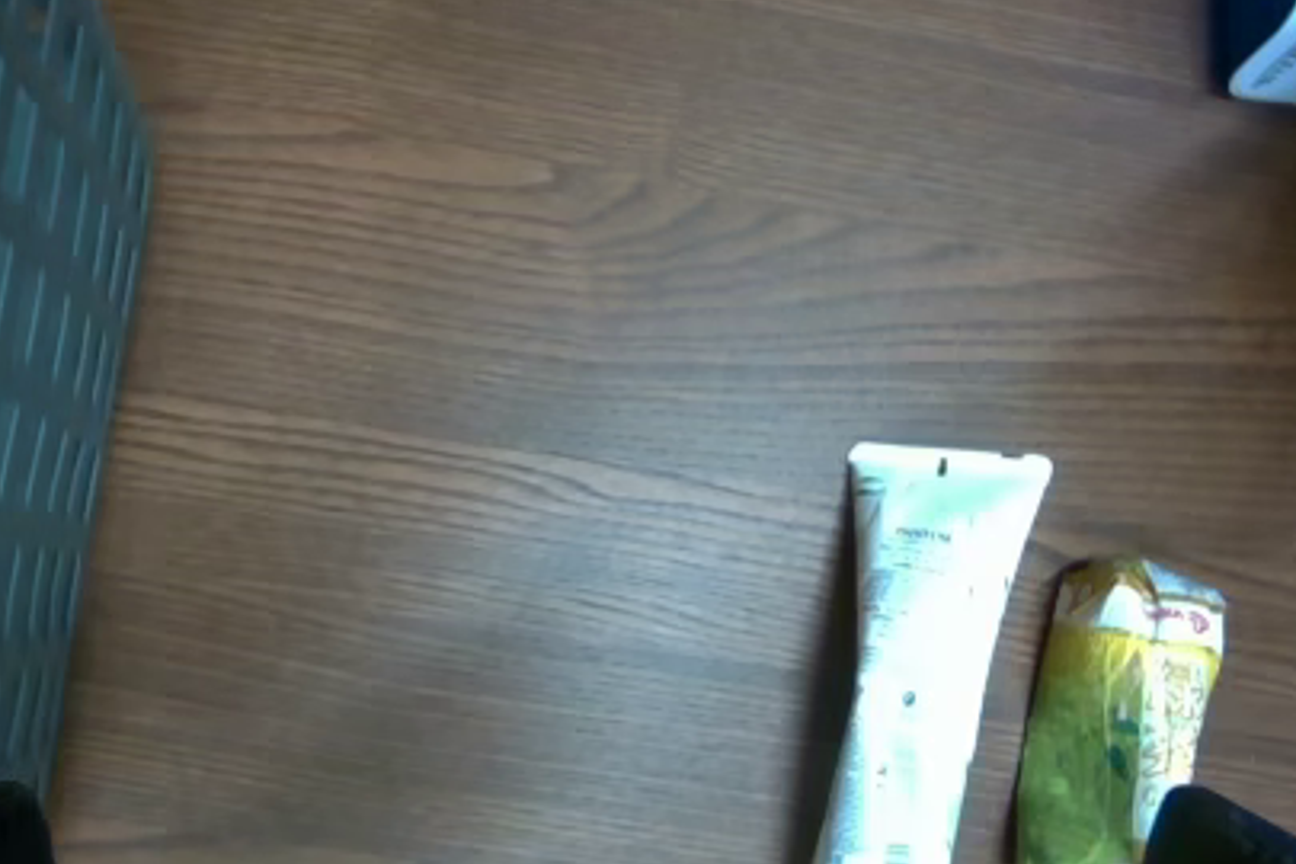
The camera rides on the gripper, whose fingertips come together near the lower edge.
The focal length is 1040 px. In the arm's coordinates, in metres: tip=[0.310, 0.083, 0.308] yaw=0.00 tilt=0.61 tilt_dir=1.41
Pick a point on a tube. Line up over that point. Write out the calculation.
Tube: pixel (942, 500)
Going straight down, the gripper lands at: (485, 676)
Offset right in the picture ~ 0.172 m
Offset up in the picture ~ 0.069 m
Picture right, in the arm's axes = (cos(yaw), sin(yaw)) = (cos(0.00), sin(0.00)) = (1.000, 0.000)
Picture up, in the arm's axes = (-sin(yaw), cos(yaw)) = (0.000, 1.000)
Move = offset right * picture right + offset up * picture up = 0.172 * (1.000, 0.000) + 0.069 * (0.000, 1.000) = (0.172, 0.069) m
Goal = tip + move = (0.310, 0.083) + (0.172, 0.069) = (0.482, 0.152) m
Distance to move = sqrt(0.172**2 + 0.069**2) = 0.185 m
Lined up already (within 0.02 m)? 0.185 >= 0.02, so no
